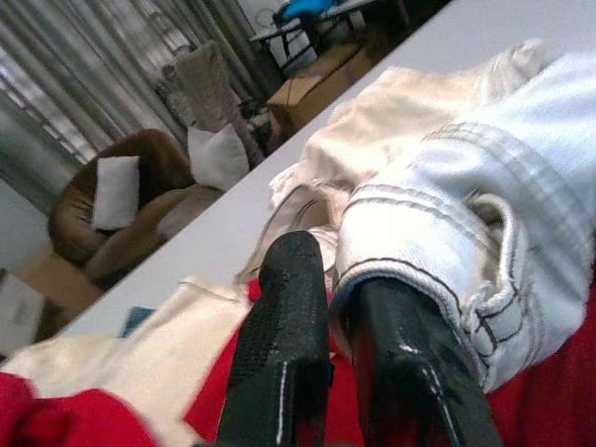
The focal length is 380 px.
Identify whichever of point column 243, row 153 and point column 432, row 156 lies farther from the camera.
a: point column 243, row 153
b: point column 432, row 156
a
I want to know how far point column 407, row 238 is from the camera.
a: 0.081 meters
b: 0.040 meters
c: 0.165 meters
a
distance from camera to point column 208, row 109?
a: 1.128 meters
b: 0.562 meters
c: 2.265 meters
a
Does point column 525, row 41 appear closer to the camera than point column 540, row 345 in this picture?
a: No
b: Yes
a
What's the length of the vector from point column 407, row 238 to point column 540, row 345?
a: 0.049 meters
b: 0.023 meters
a
